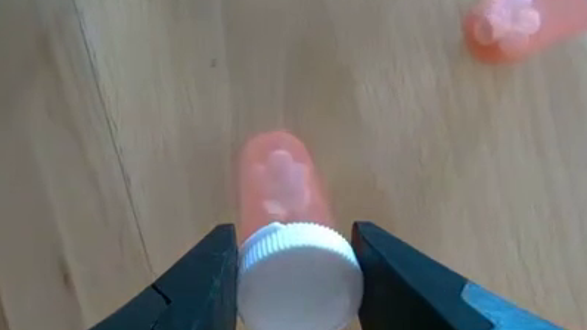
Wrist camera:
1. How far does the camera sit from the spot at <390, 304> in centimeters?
About 8 centimeters
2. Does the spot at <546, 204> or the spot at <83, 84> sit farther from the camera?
The spot at <83, 84>
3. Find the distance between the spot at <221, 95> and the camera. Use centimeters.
About 15 centimeters
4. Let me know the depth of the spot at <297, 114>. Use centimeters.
About 16 centimeters
